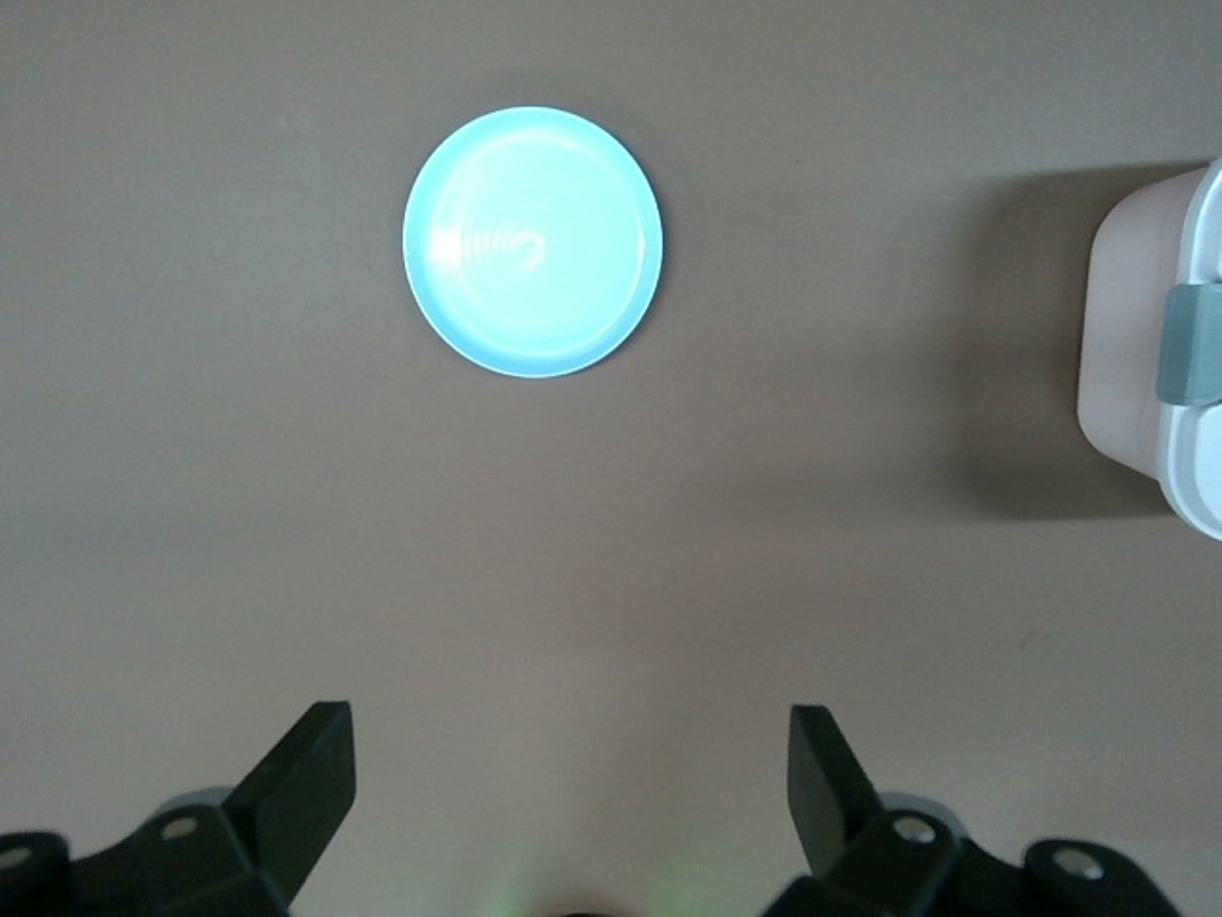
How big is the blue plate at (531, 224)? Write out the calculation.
Actual size ≈ 18.6 cm
Edge pixels: (532, 107), (532, 377)
Size in pixels = 377 − 107 = 270 px
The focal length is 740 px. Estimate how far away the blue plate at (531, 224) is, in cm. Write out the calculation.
Depth = focal length × actual size / size in pixels = 740 × 18.6 / 270 = 51.0 cm
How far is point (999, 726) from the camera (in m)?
0.624
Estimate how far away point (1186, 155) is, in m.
0.513
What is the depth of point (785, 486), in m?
0.579
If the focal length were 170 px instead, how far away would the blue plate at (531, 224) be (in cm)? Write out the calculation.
Depth = focal length × actual size / size in pixels = 170 × 18.6 / 270 = 11.7 cm
